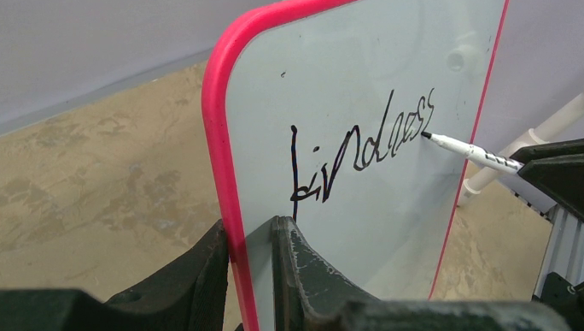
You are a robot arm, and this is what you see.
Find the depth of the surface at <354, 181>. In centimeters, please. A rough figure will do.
19 cm
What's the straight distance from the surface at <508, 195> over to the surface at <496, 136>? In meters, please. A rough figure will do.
0.12 m
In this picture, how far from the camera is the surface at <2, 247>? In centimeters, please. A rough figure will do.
39 cm
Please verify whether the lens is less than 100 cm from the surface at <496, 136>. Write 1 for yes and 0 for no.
1
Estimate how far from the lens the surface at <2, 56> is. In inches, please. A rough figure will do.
17 in
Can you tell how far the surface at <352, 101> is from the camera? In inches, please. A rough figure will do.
6 in
